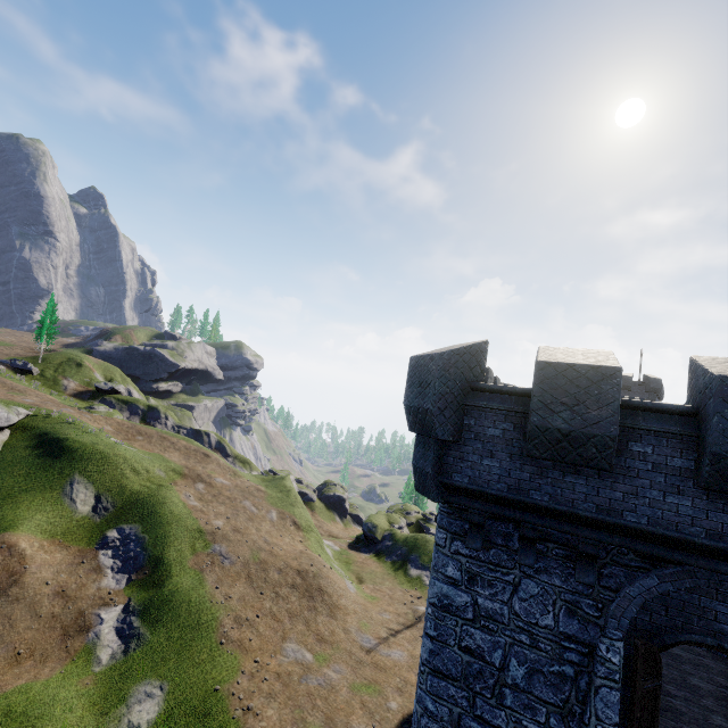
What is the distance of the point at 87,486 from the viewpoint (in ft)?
101

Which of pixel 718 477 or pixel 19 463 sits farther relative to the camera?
pixel 19 463

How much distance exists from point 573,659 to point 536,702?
3.71 feet

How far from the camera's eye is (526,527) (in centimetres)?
705

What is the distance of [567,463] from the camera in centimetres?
661

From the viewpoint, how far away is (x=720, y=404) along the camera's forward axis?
5613 millimetres

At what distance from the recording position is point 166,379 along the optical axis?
73.6 metres

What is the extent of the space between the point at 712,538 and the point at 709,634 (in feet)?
8.74

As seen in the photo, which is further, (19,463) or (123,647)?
(19,463)

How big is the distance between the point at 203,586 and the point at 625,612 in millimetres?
26542

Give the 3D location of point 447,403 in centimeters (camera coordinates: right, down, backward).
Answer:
(175, 82, -761)

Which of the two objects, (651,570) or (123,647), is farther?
(123,647)

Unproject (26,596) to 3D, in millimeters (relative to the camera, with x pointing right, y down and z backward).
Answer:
(-20196, 13930, -21797)

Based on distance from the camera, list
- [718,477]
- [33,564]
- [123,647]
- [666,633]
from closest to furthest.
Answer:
[718,477] < [666,633] < [123,647] < [33,564]

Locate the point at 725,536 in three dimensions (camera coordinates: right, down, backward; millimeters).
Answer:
(5701, 2720, -5746)

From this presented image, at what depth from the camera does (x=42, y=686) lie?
17781 mm

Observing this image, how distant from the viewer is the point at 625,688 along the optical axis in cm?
723

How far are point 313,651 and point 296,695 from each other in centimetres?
352

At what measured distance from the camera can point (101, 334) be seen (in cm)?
7606

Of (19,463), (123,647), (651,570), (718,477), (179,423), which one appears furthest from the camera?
(179,423)

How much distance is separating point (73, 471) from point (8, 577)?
9.82 metres

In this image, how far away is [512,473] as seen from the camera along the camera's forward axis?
23.6 ft

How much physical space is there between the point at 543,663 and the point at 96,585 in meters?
28.8
